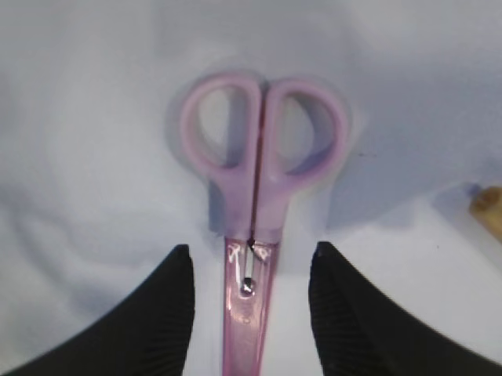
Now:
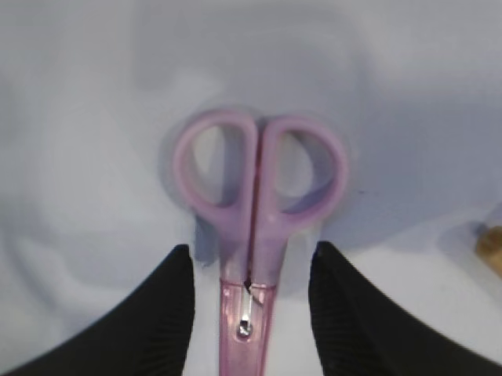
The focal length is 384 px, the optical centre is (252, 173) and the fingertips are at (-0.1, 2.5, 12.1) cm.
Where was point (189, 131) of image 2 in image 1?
[195, 94]
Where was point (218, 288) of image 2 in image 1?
[222, 255]
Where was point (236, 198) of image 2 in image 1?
[240, 159]
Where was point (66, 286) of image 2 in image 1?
[74, 260]
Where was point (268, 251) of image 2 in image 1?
[271, 210]
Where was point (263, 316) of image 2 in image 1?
[265, 274]
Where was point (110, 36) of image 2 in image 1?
out of view
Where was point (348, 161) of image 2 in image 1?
[348, 124]
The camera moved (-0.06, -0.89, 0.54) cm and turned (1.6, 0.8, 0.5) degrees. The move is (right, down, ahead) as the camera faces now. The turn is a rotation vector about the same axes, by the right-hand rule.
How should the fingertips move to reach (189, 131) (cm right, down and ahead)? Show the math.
Match in image 1: (195, 94)
Lens distortion: small
Without the rotation = (195, 94) rotated by (-1.6, -0.8, -0.5) degrees = (189, 105)
Disparity in y = 105 - 131 = -26 px
Pixels from centre = 105 - 173 = -68 px
Depth = (focal length · move down - pixels from centre · move ahead) / disparity = (384 · (-0.89) - (-68) · 0.54) / (-26) = (-341.76 - (-36.72)) / (-26) = -305.04 / (-26) = 11.7 cm
Right of the camera = (x - centre x) · depth / focal length = (189 - 252) · 11.7 / 384 = -1.9 cm
Down from the camera = (y - centre y) · depth / focal length = (131 - 173) · 11.7 / 384 = -1.3 cm
Offset = (right, down, depth) - fingertips = (-1.9, -1.3, 11.7) - (-0.1, 2.5, 12.1) = (-1.8, -3.8, -0.4) cm
Between the fingers? no
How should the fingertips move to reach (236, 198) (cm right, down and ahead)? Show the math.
Match in image 1: (240, 159)
Lens distortion: small
Without the rotation = (240, 159) rotated by (-1.6, -0.8, -0.5) degrees = (235, 170)
Disparity in y = 170 - 198 = -28 px
Pixels from centre = 170 - 173 = -3 px
Depth = (focal length · move down - pixels from centre · move ahead) / disparity = (384 · (-0.89) - (-3) · 0.54) / (-28) = (-341.76 - (-1.62)) / (-28) = -340.14 / (-28) = 12.1 cm
Right of the camera = (x - centre x) · depth / focal length = (236 - 252) · 12.1 / 384 = -0.5 cm
Down from the camera = (y - centre y) · depth / focal length = (198 - 173) · 12.1 / 384 = 0.8 cm
Offset = (right, down, depth) - fingertips = (-0.5, 0.8, 12.1) - (-0.1, 2.5, 12.1) = (-0.4, -1.7, 0.0) cm
Between the fingers? maybe
